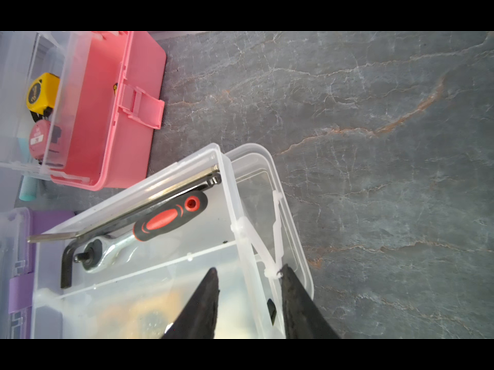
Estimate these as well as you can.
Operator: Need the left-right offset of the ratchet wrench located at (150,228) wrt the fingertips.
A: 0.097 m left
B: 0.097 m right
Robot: A
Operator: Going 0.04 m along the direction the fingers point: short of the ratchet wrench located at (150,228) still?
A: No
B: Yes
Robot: B
